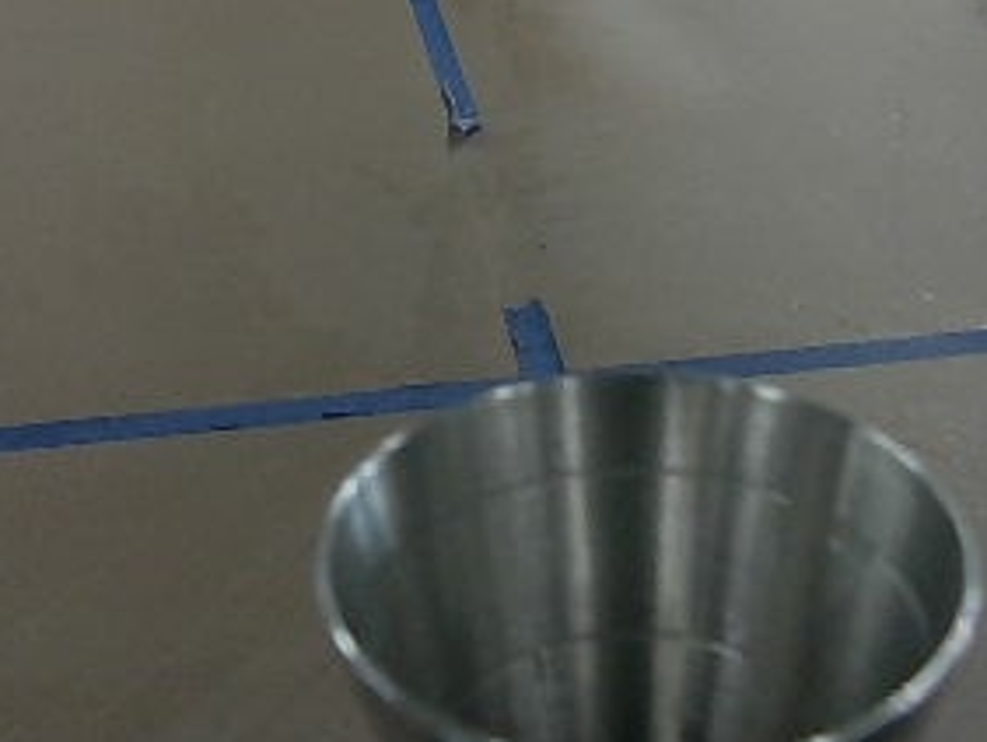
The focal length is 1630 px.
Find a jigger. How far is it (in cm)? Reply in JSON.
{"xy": [652, 642], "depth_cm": 14.2}
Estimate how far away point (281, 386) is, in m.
0.370
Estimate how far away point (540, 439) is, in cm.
13.8
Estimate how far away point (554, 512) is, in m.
0.139
